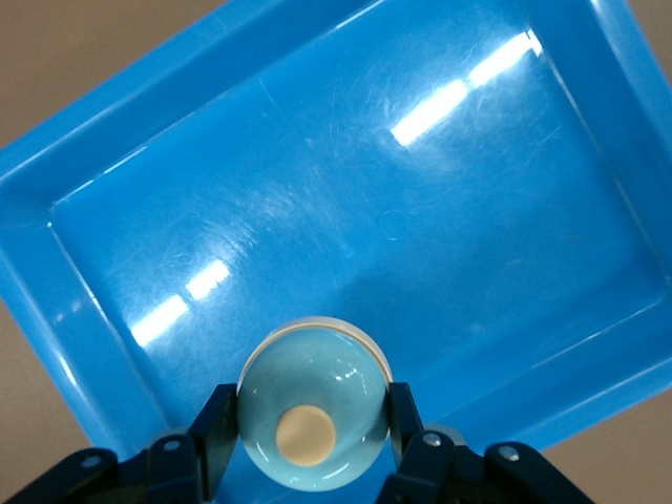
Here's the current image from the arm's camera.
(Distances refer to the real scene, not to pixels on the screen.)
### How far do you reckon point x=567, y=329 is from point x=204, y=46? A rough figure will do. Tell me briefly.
~0.24 m

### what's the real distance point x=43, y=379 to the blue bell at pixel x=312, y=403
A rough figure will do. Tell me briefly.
Roughly 0.20 m.

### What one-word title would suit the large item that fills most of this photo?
Tray

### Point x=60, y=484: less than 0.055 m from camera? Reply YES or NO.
NO

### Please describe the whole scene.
A gripper with two black fingers holds a round, glossy, pale blue-green object near the edge of a blue plastic tray. The tray is otherwise empty, with scuffs and bright light reflections on its surface. It rests on a plain brown surface.

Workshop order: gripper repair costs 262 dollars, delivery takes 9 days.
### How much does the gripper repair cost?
The gripper repair costs 262 dollars.

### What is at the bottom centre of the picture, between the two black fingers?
It is a shiny, round, pale blue-green object with a cream circle on it and a cream rim.

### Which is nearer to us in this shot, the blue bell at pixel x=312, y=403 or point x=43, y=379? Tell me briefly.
Going with the blue bell at pixel x=312, y=403.

